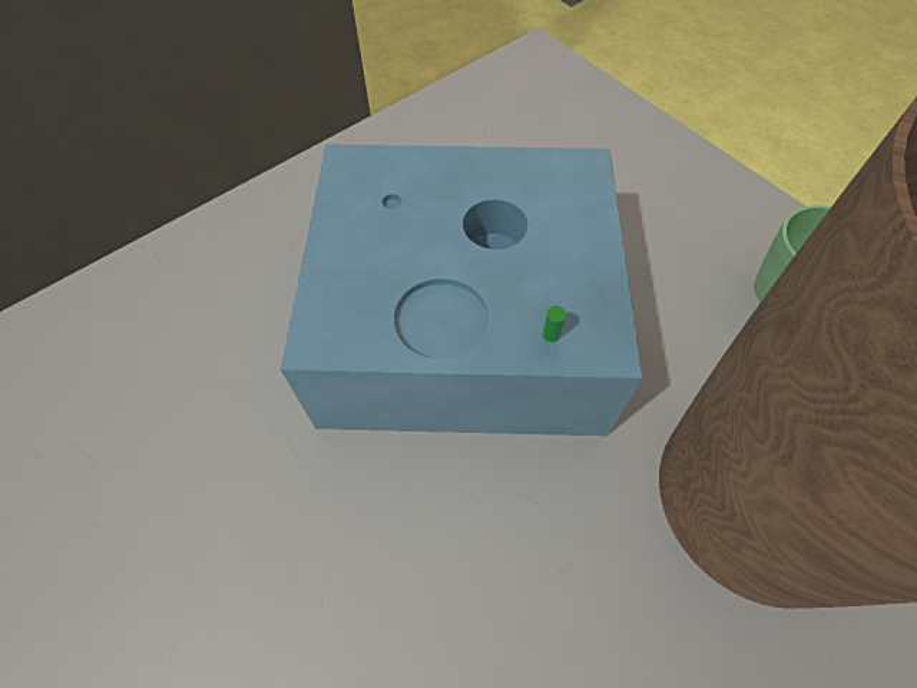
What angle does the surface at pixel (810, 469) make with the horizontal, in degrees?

88°

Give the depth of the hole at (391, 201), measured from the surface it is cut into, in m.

0.004 m

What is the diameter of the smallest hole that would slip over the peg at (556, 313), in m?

0.008 m

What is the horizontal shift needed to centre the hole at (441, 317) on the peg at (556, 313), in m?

0.050 m

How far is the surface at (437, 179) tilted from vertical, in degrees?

90°

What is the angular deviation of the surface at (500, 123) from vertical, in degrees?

90°

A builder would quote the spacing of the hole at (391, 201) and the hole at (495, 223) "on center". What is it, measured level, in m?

0.054 m

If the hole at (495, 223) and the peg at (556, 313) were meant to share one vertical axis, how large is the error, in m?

0.068 m

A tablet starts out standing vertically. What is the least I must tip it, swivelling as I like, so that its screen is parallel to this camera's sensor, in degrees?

60°

